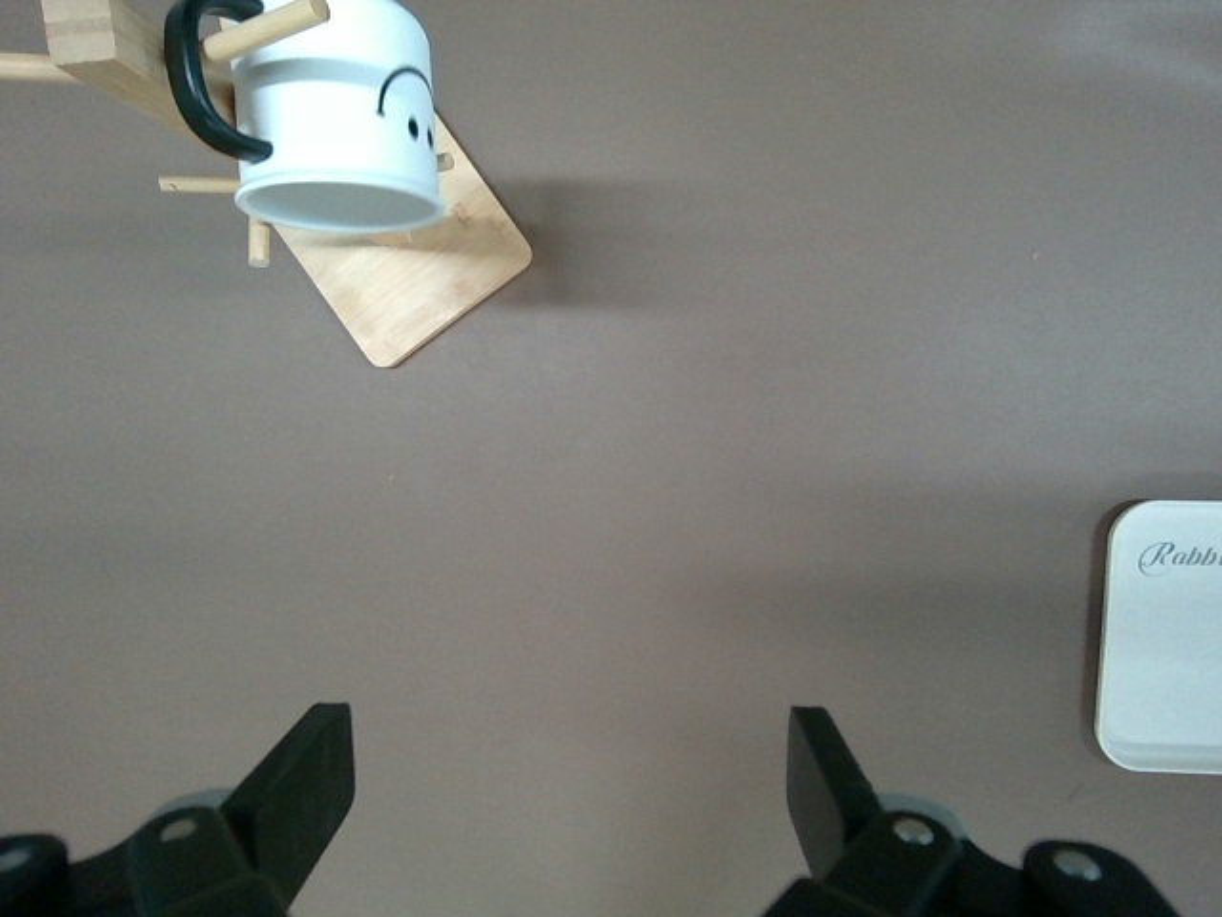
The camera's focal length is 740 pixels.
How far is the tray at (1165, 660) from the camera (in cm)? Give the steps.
Physical size ≈ 22.2 cm
Opposite edges: (1157, 501), (1157, 772)
Size in the image = 772 - 501 = 271 px
Distance = focal length × physical size / size in the image = 740 × 22.2 / 271 = 60.6 cm
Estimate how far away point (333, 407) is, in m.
0.62
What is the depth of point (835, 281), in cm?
58.4
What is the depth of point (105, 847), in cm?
66.7
